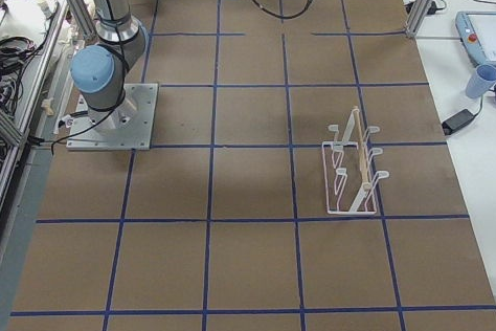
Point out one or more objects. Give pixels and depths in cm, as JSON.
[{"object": "white wire cup rack", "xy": [351, 180], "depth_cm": 111.7}, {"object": "black power adapter", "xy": [449, 125], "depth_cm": 127.7}, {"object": "blue cup on desk", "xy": [482, 76], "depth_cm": 129.9}]
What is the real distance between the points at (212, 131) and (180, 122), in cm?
11.1
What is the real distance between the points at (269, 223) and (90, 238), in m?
0.485
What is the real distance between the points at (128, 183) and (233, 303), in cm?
45.7
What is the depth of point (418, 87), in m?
1.295
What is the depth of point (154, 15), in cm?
147.6
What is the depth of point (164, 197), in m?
1.099
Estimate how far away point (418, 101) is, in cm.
126.2
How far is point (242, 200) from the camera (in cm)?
109.3
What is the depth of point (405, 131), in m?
1.205
